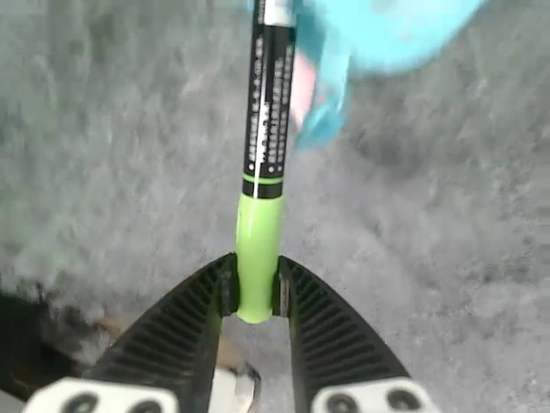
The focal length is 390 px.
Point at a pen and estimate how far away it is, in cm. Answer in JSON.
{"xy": [269, 120], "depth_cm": 10.7}
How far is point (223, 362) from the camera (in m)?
0.264
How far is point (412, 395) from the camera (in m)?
0.076
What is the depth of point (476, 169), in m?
0.187
